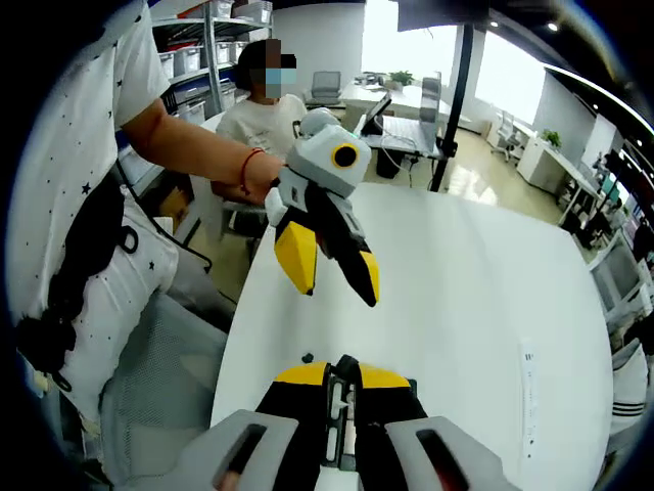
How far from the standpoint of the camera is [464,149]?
2.731m

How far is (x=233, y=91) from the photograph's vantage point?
1.406 metres

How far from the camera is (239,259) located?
1.271 m

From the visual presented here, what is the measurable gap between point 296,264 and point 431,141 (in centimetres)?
60.8

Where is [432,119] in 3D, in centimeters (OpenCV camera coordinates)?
(28.7, -41.9, 50.3)

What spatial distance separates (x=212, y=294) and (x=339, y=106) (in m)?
4.087

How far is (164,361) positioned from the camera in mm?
222

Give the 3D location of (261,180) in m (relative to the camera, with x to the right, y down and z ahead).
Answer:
(-0.097, -0.101, 0.252)

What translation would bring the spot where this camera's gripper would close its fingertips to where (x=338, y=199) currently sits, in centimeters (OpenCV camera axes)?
(-0.2, -12.8, 10.9)

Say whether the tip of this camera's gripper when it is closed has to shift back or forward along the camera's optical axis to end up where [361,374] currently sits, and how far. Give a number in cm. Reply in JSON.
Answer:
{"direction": "back", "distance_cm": 3.3}

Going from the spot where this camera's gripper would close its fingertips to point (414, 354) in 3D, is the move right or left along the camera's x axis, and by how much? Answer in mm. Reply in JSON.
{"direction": "right", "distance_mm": 126}

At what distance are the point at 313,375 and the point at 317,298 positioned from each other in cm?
29.8

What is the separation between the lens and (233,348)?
0.320m

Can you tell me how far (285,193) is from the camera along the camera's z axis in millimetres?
169

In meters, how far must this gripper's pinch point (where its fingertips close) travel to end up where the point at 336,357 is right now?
0.218

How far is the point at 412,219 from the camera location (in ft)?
1.680

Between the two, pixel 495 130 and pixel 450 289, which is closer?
pixel 450 289

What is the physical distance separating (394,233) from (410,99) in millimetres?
1993

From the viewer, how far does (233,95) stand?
4.692 feet

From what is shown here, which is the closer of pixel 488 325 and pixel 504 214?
pixel 488 325

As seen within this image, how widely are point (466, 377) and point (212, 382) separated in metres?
0.449

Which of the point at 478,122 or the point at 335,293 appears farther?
the point at 478,122

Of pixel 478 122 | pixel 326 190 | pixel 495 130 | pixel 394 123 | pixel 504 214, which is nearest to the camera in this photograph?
pixel 326 190

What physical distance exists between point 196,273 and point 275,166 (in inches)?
9.96

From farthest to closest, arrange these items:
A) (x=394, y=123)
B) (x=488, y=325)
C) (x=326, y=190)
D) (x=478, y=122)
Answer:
1. (x=478, y=122)
2. (x=394, y=123)
3. (x=488, y=325)
4. (x=326, y=190)

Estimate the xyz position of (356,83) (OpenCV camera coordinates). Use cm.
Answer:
(25.7, -234.7, 218.3)

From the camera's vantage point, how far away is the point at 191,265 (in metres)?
0.330
